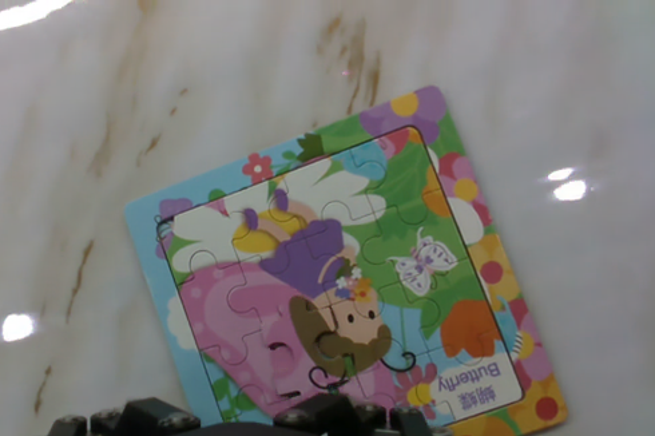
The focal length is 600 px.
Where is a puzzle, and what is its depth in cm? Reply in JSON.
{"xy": [328, 268], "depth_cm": 25.9}
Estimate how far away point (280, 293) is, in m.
0.26
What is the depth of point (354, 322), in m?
0.26
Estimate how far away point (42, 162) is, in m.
0.28
